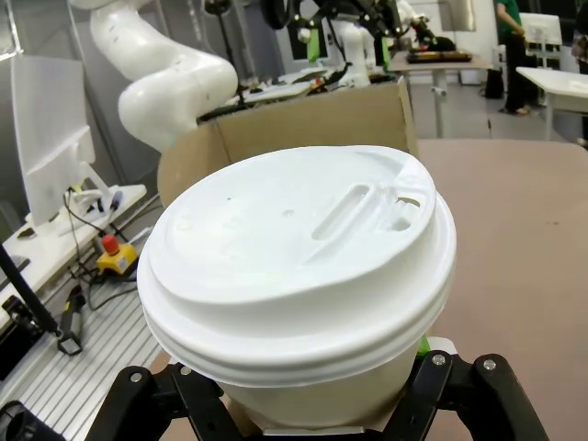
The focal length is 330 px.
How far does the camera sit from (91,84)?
2.474 m

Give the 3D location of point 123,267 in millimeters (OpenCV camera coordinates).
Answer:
(-396, 93, 706)

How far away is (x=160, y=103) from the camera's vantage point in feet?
1.610

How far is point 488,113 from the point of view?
325.1cm

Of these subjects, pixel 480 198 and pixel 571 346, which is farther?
pixel 480 198

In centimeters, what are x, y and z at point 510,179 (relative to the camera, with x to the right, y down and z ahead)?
(34.5, -7.7, 45.3)

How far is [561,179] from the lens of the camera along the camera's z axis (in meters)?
0.418

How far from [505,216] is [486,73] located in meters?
5.200

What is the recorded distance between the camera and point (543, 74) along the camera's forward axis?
3.726 feet

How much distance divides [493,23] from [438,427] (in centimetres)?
647.3

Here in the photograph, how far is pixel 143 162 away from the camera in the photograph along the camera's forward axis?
127.39 inches

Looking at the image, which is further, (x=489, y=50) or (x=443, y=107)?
(x=489, y=50)

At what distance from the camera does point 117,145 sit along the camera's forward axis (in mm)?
2868

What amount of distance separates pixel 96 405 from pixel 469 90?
541.2 centimetres

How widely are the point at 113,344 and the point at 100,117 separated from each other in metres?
2.848

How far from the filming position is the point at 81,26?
223.0 cm

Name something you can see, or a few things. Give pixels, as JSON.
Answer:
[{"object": "lidded cup", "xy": [303, 294]}]

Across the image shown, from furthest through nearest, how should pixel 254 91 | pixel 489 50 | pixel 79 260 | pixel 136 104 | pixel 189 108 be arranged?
pixel 489 50 > pixel 254 91 > pixel 79 260 > pixel 189 108 > pixel 136 104
